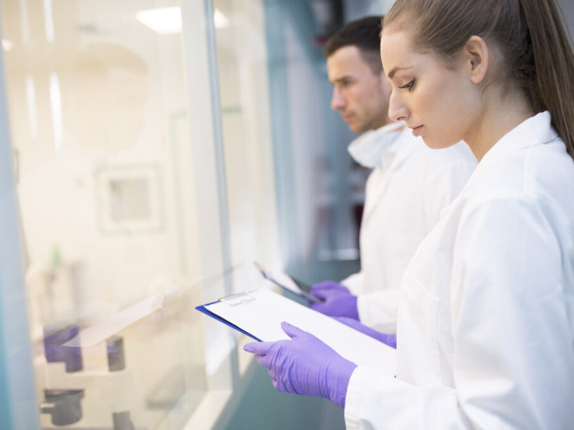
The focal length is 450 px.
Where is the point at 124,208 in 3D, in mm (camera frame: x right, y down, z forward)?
(-342, -15, 935)

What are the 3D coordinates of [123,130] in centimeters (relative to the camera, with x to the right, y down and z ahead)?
(-35, -18, 95)

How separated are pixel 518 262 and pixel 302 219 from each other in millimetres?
2626

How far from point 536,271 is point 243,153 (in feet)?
4.56

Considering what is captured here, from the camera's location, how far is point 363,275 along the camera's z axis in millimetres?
1722

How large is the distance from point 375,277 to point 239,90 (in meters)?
0.92

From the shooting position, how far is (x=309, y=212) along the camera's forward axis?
3.43m

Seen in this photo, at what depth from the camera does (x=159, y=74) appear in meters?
1.12

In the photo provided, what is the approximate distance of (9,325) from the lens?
584 mm

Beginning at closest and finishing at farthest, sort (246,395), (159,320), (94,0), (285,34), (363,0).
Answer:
(94,0) → (159,320) → (246,395) → (285,34) → (363,0)

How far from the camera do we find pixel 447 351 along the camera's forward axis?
26.0 inches

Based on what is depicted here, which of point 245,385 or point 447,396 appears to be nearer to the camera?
point 447,396

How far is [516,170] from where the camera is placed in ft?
1.97

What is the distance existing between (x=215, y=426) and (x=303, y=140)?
2.49 meters

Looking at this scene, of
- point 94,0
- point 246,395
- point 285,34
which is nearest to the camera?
point 94,0

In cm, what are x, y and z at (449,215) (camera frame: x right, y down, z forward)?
(23, 0, 65)

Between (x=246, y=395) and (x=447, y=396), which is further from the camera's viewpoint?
(x=246, y=395)

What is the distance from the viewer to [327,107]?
4.38m

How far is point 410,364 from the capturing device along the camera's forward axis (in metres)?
0.71

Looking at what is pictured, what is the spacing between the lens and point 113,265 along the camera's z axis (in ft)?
2.90

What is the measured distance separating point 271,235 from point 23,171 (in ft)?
5.79

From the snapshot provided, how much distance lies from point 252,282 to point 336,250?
9.71 ft
